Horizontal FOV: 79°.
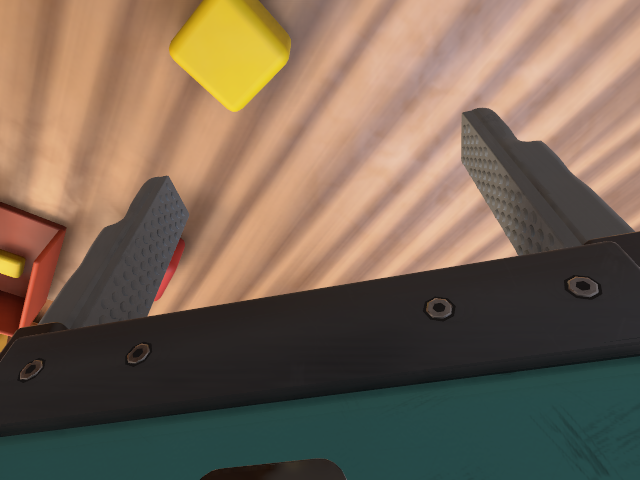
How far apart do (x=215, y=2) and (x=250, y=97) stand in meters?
0.059

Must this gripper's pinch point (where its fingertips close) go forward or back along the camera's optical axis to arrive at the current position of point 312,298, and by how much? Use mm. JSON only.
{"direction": "back", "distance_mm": 83}

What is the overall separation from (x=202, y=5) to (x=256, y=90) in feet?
0.188

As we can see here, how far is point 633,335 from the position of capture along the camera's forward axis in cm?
5.0

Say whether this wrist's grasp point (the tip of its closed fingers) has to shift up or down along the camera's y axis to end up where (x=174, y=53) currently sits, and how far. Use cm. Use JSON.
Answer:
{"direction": "up", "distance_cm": 9.1}

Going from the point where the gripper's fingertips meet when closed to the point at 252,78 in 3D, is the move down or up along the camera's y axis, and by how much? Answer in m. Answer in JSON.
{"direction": "up", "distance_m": 0.079}

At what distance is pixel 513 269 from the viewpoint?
6.2 cm

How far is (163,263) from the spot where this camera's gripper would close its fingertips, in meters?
0.065

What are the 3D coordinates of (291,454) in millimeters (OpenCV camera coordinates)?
(-3, 26, 47)

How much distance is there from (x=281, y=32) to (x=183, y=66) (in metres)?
0.070

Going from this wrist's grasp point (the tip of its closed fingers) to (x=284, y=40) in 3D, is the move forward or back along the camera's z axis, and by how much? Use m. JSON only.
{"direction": "forward", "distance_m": 0.109}

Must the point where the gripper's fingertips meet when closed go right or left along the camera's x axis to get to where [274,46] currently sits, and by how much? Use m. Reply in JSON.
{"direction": "left", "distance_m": 0.026}

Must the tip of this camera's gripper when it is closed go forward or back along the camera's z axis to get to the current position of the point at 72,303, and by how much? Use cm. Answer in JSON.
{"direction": "back", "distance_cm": 4.9}

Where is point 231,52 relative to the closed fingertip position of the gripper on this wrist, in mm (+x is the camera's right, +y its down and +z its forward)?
(-54, -92, 97)

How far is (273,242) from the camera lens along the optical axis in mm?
415

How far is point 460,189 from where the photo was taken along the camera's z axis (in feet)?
1.235

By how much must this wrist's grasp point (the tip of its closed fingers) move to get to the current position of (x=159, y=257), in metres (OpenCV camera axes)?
(-0.053, 0.034, -0.017)

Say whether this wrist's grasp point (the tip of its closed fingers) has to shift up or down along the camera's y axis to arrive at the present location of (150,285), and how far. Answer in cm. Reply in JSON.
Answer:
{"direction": "down", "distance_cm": 4.3}

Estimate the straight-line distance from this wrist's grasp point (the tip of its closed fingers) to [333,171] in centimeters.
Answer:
21.4

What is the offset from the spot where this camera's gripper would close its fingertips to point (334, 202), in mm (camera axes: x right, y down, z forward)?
(17, -9, 233)
